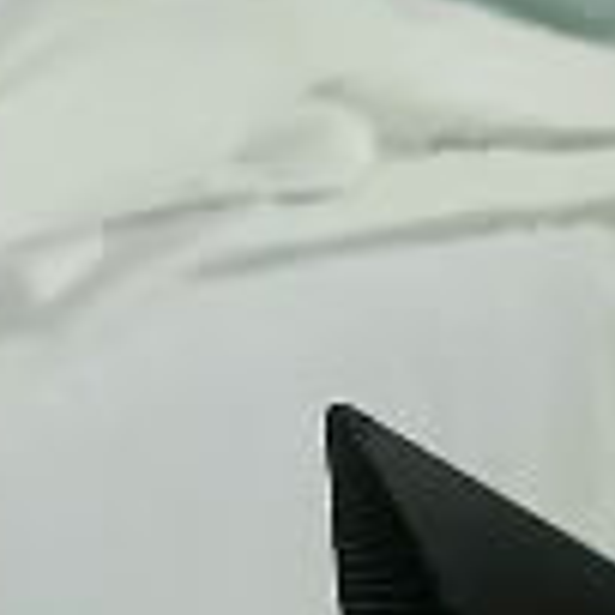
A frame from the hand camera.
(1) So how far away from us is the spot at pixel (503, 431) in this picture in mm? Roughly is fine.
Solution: Close to 546mm.
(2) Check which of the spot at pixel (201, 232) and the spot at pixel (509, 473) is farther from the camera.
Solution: I think the spot at pixel (509, 473).
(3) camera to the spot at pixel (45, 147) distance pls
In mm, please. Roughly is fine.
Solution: That's 378mm.
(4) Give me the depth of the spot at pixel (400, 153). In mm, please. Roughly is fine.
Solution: Its depth is about 489mm.
